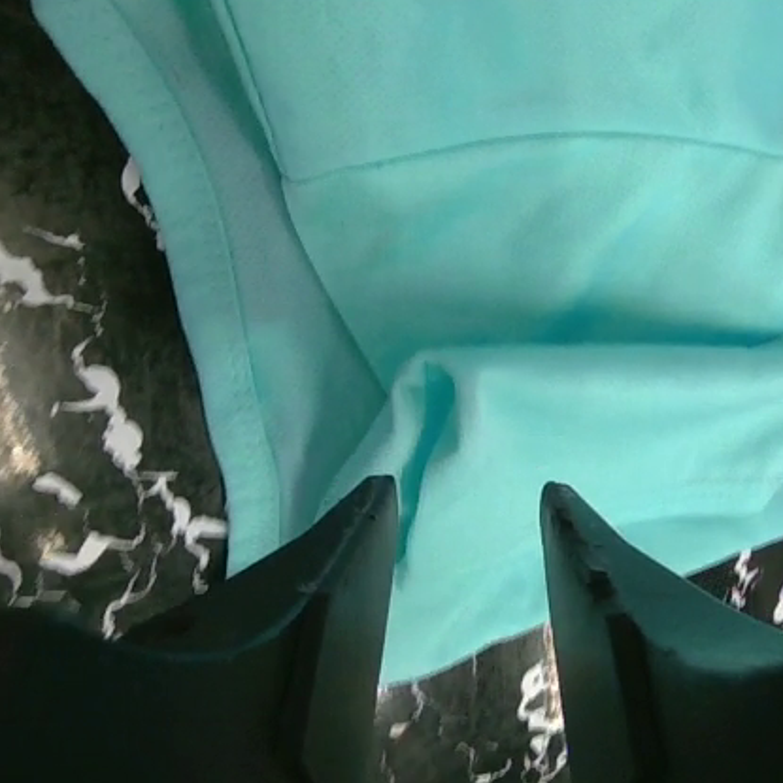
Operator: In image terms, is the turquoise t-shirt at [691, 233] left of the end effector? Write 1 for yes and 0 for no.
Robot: 0
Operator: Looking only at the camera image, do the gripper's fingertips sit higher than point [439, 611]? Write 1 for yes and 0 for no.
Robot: 1.
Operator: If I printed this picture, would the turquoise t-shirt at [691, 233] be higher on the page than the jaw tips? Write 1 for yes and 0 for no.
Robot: 1.
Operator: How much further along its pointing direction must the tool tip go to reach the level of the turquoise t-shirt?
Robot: 9.8cm.
